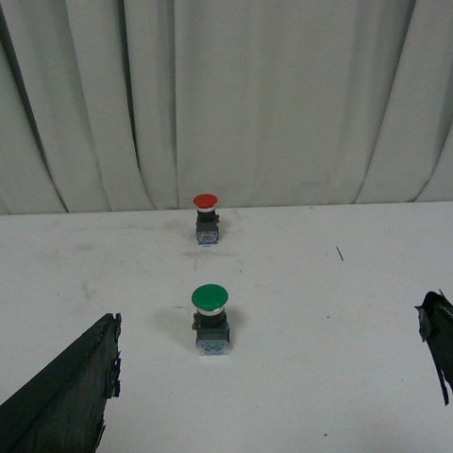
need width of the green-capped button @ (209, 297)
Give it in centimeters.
3.7
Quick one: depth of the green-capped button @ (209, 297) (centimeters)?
38.6
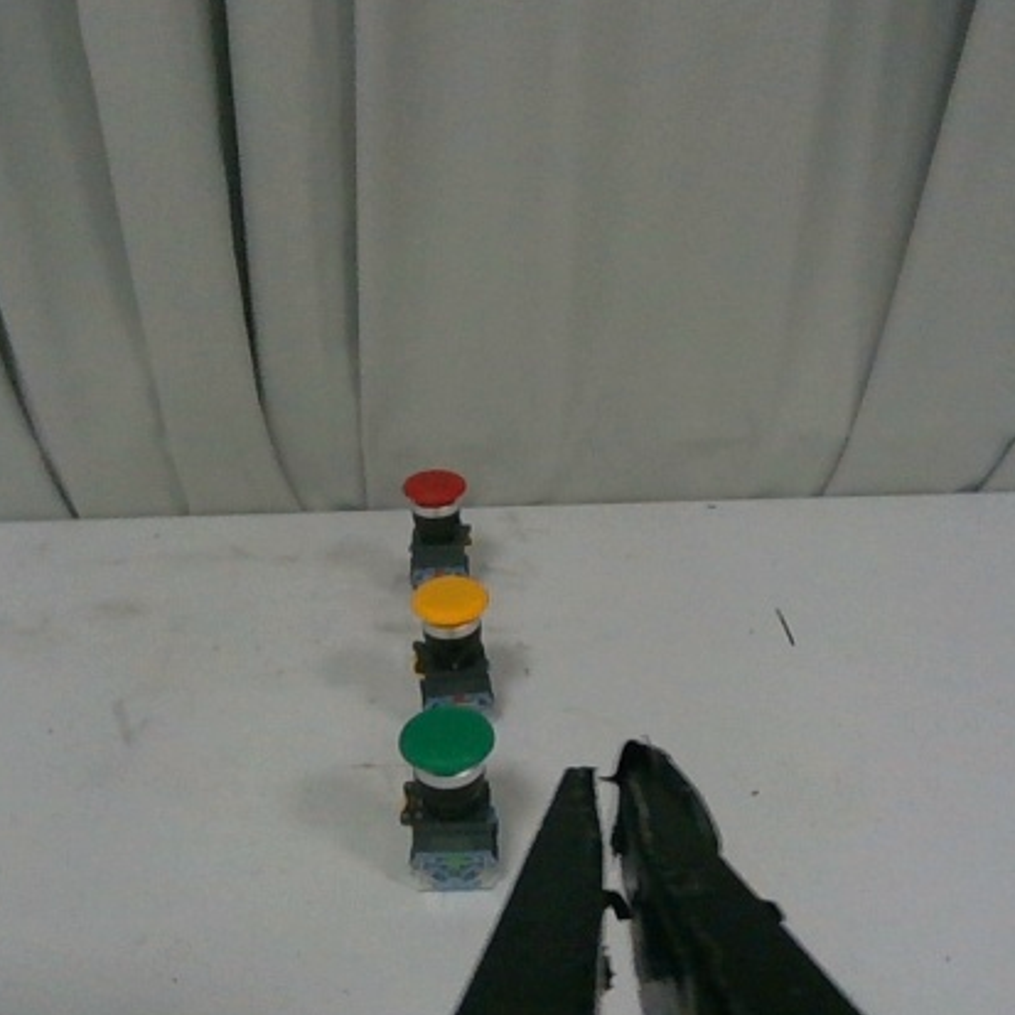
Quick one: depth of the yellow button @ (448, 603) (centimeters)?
47.2
